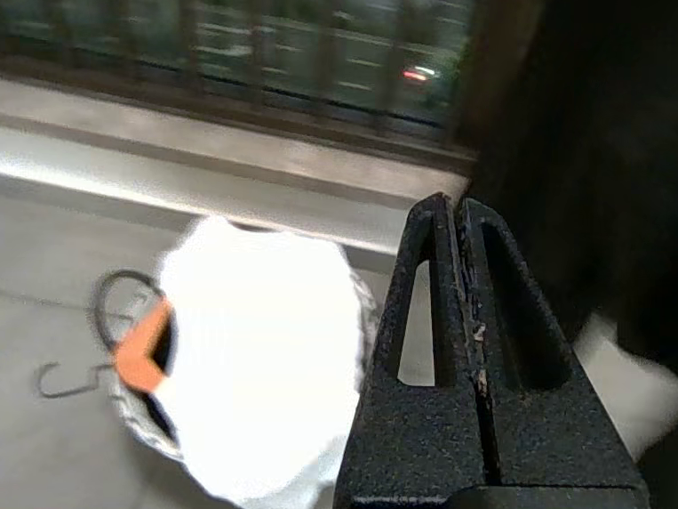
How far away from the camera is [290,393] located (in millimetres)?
796

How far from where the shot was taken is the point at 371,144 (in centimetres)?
115.0

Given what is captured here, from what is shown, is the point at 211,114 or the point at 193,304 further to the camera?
the point at 211,114

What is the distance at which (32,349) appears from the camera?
3.897 ft

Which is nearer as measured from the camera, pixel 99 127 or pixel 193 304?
pixel 193 304

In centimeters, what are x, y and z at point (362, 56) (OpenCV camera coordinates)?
(4.6, -36.6, 105.6)

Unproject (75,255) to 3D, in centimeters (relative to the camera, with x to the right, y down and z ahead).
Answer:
(-56.2, 0.1, 131.9)

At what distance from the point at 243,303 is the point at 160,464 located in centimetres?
38.8

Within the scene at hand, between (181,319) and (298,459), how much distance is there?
263mm

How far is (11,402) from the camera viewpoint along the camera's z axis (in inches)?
44.27

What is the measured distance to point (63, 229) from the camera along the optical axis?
1359mm

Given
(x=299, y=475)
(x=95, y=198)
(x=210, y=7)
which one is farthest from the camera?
(x=95, y=198)

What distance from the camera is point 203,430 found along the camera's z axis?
757 mm

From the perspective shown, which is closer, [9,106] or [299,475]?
[299,475]

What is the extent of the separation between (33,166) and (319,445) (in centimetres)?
95.6

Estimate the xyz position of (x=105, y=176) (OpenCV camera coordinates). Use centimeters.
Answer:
(-49.6, -16.9, 130.1)

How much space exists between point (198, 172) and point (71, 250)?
1.130ft

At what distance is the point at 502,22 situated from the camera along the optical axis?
91.7 centimetres

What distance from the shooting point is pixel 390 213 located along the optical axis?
1195 millimetres

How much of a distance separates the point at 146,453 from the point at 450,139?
31.54 inches

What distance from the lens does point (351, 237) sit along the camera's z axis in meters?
1.282

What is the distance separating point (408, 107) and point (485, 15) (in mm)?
260

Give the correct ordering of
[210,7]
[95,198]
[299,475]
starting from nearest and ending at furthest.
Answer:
1. [299,475]
2. [210,7]
3. [95,198]
